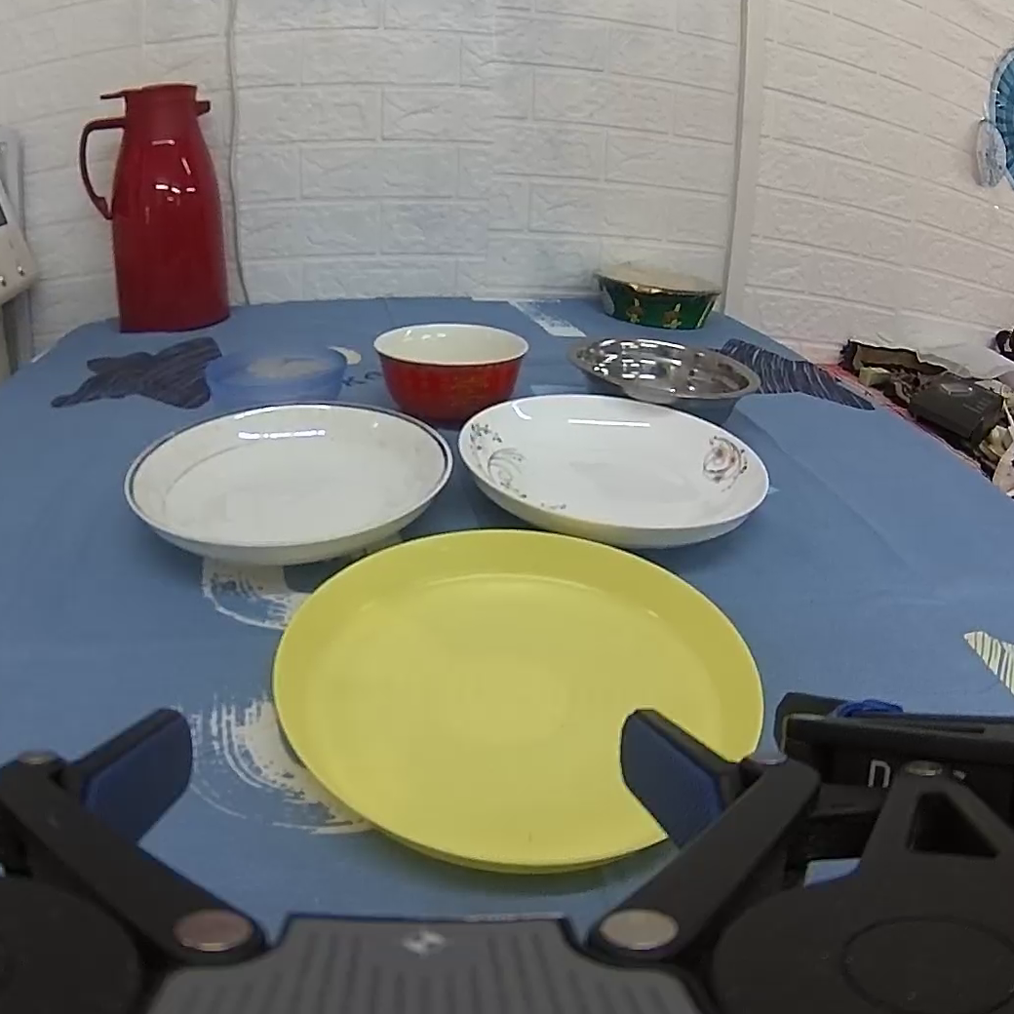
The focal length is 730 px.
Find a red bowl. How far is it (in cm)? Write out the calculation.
Position in the image: (448, 374)
Opposite edges: (383, 374), (518, 374)
Size in pixels = 518 - 383 = 135 px
True size: about 9.1 cm
Depth = focal length * true size / size in pixels = 730 * 9.1 / 135 = 49.2 cm
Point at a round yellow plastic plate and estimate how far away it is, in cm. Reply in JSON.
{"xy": [458, 682], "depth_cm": 27.9}
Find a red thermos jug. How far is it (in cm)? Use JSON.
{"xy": [166, 220], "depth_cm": 71.6}
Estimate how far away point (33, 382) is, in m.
0.622
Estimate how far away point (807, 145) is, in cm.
83.3
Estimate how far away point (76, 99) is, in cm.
70.9
